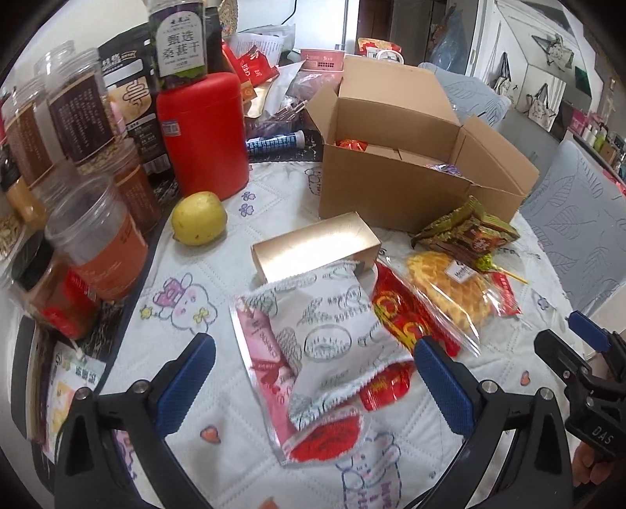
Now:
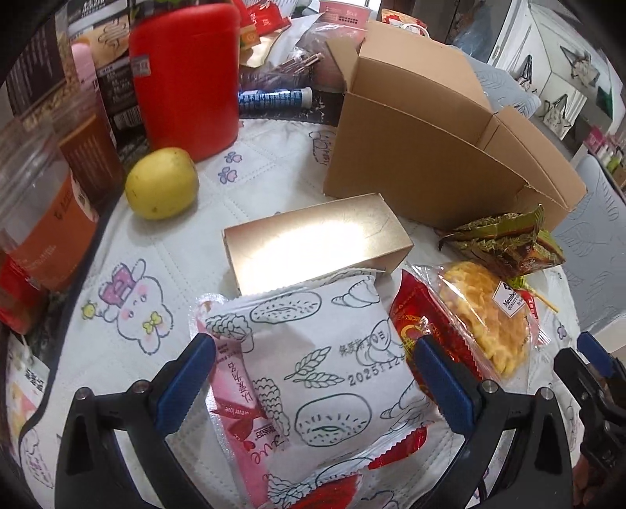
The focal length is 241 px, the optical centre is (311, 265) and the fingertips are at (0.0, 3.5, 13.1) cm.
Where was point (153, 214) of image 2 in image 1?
[195, 240]
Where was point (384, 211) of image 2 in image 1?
[359, 223]
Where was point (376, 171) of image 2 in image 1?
[353, 196]
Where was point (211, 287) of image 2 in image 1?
[244, 288]
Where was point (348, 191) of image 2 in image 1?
[335, 212]
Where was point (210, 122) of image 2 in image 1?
[227, 170]
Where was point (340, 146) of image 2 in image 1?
[326, 177]
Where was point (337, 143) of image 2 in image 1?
[324, 176]
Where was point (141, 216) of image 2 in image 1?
[184, 243]
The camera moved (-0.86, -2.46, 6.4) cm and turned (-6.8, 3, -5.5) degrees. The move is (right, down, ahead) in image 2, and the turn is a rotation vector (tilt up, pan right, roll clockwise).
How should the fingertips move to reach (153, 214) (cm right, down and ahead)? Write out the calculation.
In image 1: (195, 240)
Lens distortion: too large to triangulate
Depth ≈ 14.1 cm
Right of the camera ≈ -11.2 cm
Down from the camera ≈ -3.6 cm
From the fingertips = (right, down, depth) - fingertips = (-11.2, -3.6, 14.1) - (0.0, 3.5, 13.1) = (-11.2, -7.1, 1.0) cm
Is that point where the fingertips would close? no
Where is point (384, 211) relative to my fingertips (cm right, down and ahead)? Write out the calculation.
In image 1: (359, 223)
Lens distortion: small
With the camera's turn undone = (359, 223) rotated by (6.8, -3, 5.5) degrees = (352, 198)
Shift in x = 352 - 384 = -32 px
Pixels from centre = 352 - 311 = 41 px
Depth = (focal length * move right - pixels from centre * move ahead) / shift = (241 * (-0.86) - 41 * 6.4) / (-32) = (-207.26 - 262.4) / (-32) = -469.66 / (-32) = 14.7 cm
Right of the camera ≈ 4.7 cm
Down from the camera ≈ -3.4 cm
From the fingertips = (right, down, depth) - fingertips = (4.7, -3.4, 14.7) - (0.0, 3.5, 13.1) = (4.7, -6.9, 1.6) cm
Is that point where the fingertips would close? no
